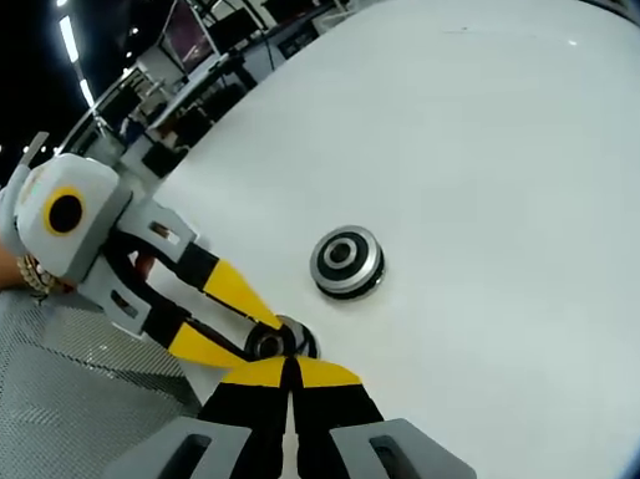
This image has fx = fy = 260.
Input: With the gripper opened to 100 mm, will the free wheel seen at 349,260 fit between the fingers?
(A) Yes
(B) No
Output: (A)
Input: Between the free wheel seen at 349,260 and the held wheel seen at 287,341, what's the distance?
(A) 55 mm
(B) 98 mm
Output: (A)
